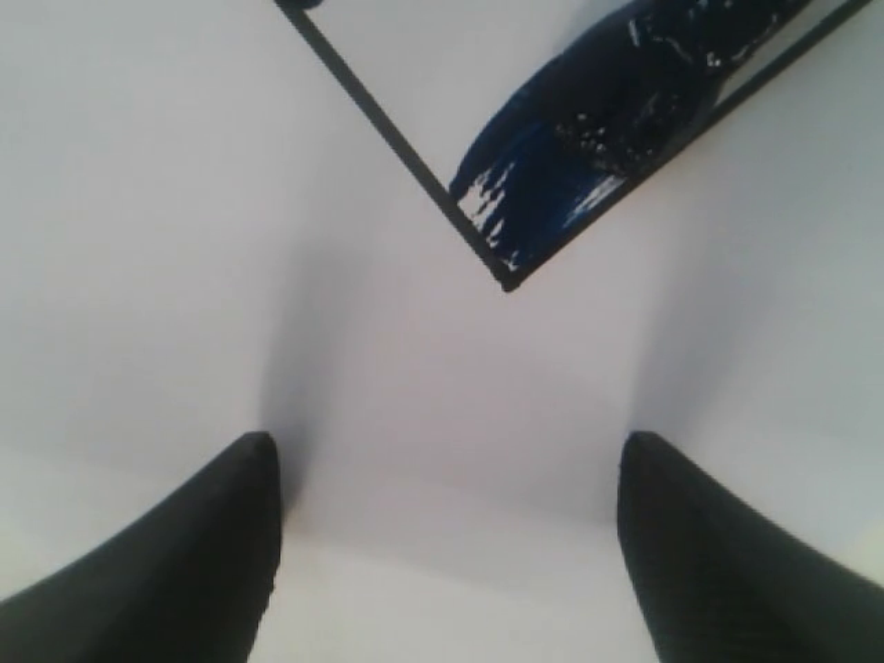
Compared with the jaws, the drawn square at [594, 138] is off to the right.
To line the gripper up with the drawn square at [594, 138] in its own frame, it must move 5.7 cm up.
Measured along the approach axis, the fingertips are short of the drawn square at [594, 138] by 1.8 cm.
